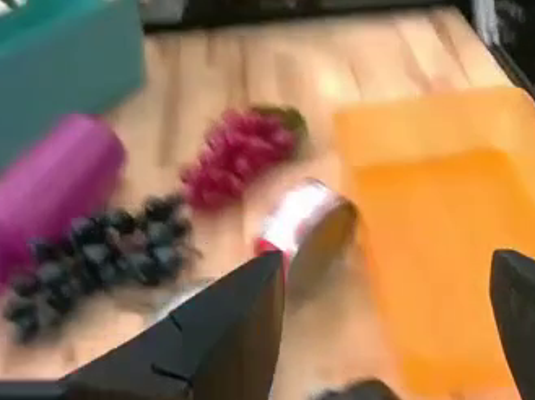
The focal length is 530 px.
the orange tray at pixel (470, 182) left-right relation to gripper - Right.
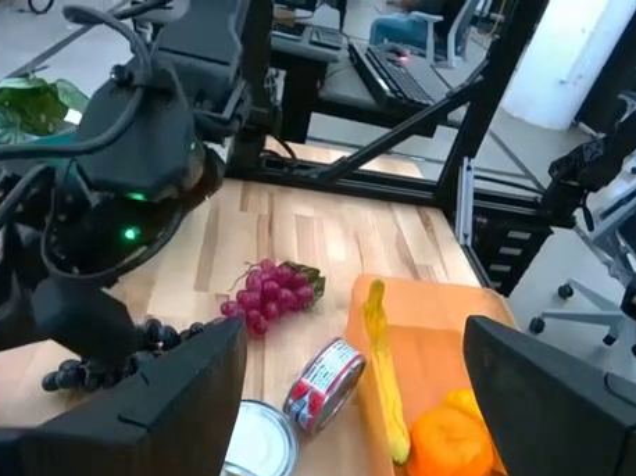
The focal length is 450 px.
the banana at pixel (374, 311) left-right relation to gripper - Right.
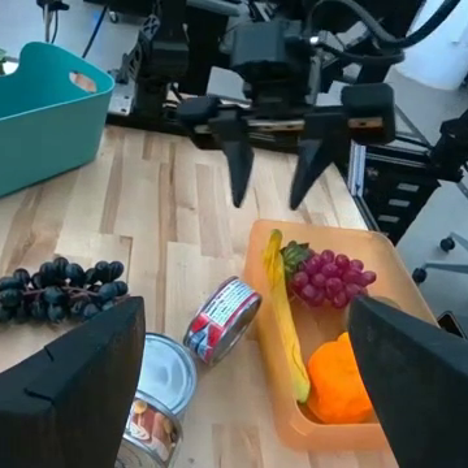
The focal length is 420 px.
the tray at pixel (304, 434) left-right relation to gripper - Right.
